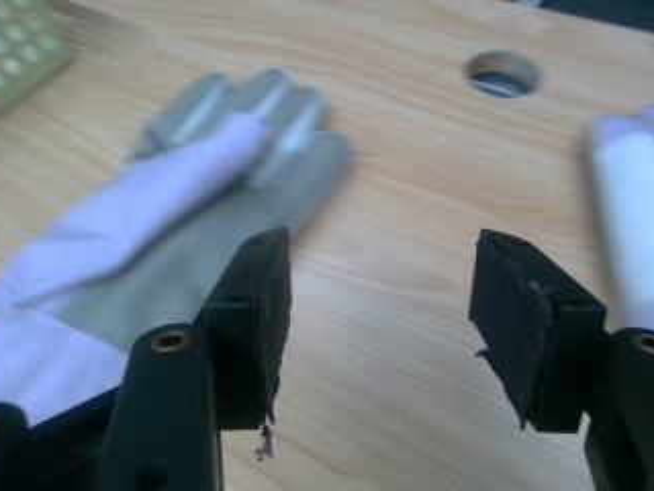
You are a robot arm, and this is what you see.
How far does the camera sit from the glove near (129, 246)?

19.6 centimetres

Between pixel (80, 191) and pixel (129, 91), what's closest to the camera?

pixel (80, 191)

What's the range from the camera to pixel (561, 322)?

6.9 centimetres

